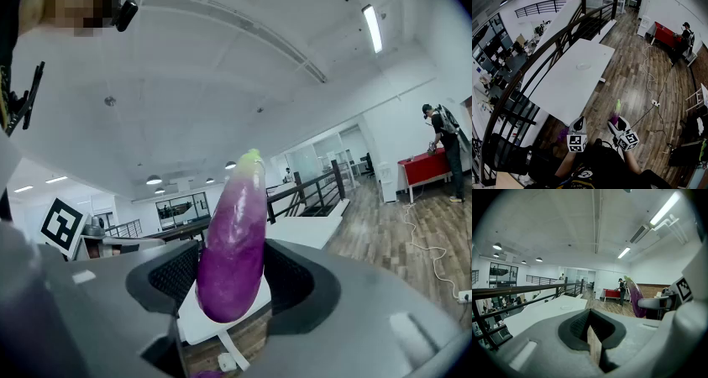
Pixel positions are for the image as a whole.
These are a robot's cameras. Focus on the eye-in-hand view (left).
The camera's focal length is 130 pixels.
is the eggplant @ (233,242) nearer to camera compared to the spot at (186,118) Yes
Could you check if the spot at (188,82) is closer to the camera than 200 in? Yes
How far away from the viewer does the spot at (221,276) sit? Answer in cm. The camera is 7.5 cm from the spot at (221,276).
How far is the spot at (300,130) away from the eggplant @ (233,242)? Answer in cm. approx 446.3 cm
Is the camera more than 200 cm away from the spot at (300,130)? Yes
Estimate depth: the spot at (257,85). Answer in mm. Depth: 2562 mm.
